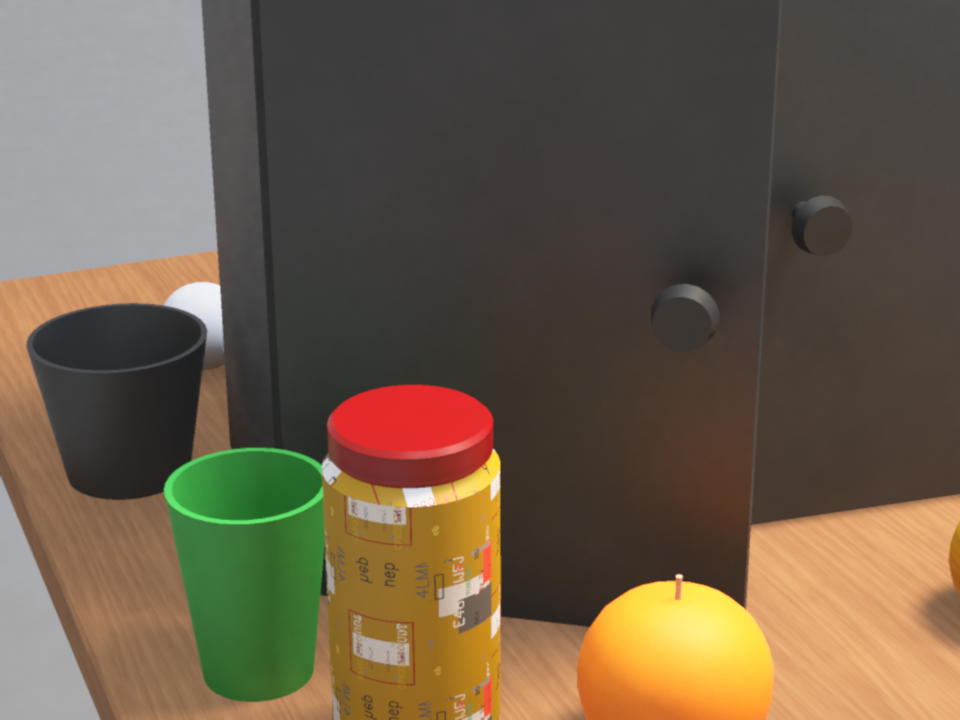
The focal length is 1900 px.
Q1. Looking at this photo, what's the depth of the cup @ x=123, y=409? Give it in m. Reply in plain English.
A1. I'd say 0.943 metres.

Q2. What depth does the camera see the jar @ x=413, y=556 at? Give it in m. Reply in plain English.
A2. 0.695 metres.

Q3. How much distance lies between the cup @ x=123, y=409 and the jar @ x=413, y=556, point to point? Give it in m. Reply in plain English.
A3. Looks like 0.295 metres.

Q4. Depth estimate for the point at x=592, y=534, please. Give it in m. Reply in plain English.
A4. The point at x=592, y=534 sits about 0.835 metres away.

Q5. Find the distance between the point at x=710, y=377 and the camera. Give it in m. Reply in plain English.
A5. 0.793 metres.

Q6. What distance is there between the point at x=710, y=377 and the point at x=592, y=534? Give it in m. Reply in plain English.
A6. Best guess: 0.094 metres.

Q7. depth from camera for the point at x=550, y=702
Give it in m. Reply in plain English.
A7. 0.804 metres or so.

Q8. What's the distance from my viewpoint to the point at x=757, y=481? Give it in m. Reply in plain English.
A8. Maybe 0.932 metres.

